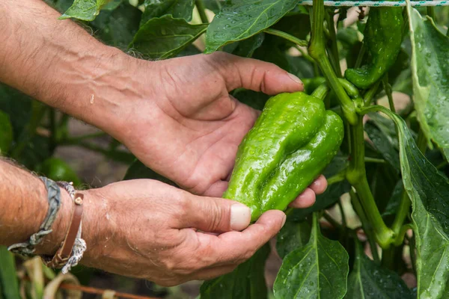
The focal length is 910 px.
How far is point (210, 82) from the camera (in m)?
0.767
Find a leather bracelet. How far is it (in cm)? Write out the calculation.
Location: (69, 236)
Endpoints: (56, 267), (83, 195)
Apparent span = sqrt((83 - 56)^2 + (267 - 195)^2) = 77 px
Physical span: about 5.6 cm
Depth = focal length * physical span / apparent span = 910 * 5.6 / 77 = 66.2 cm
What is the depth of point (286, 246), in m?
0.824
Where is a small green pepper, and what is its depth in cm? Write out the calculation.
Location: (284, 152)
Endpoints: (244, 202), (322, 101)
Apparent span = sqrt((322 - 244)^2 + (202 - 101)^2) = 128 px
Physical span: about 10.2 cm
Depth = focal length * physical span / apparent span = 910 * 10.2 / 128 = 72.5 cm
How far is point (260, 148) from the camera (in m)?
0.713
